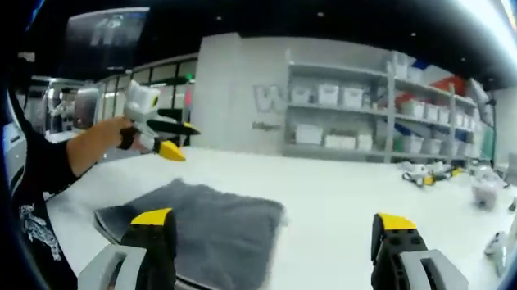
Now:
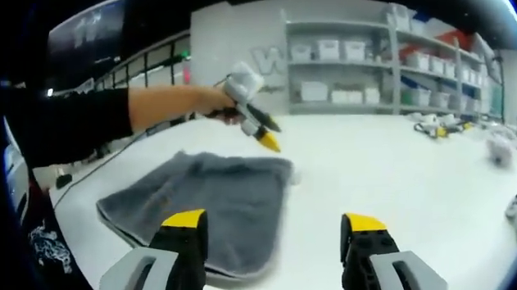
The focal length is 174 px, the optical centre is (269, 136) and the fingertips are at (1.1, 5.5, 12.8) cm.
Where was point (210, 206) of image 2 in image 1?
[205, 236]
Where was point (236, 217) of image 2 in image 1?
[230, 249]
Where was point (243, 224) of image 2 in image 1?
[237, 255]
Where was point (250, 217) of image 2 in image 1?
[243, 250]
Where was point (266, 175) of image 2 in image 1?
[259, 214]
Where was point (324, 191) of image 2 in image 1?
[311, 233]
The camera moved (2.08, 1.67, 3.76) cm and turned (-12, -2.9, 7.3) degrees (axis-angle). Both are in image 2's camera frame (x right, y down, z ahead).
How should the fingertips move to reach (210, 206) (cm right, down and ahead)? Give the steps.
Same point in image 1: (205, 236)
Lens distortion: too large to triangulate
Depth by eye: about 27.6 cm
Right of the camera: about -10.4 cm
Down from the camera: about 12.4 cm
Offset = (right, down, depth) - fingertips = (-10.4, 12.4, 27.6) - (1.1, 5.5, 12.8) = (-11.5, 6.9, 14.8) cm
Is that point where the fingertips would close? no
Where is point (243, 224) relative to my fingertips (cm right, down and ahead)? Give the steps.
Same point in image 1: (237, 255)
Lens distortion: noticeable, but triangulation still works here
Corrected for the turn = (237, 255) rotated by (12, 2.9, -7.3) degrees = (260, 209)
Disparity in x = 260 - 243 = 17 px
Pixels from centre = 260 - 269 = -9 px
Depth = (focal length * move right - pixels from centre * move ahead) / disparity = (174 * 2.08 - (-9) * 3.76) / 17 = (361.92 - (-33.84)) / 17 = 395.76 / 17 = 23.3 cm
Right of the camera: about -3.9 cm
Down from the camera: about 13.0 cm
Offset = (right, down, depth) - fingertips = (-3.9, 13.0, 23.3) - (1.1, 5.5, 12.8) = (-5.0, 7.5, 10.5) cm
Is that point where the fingertips would close? no
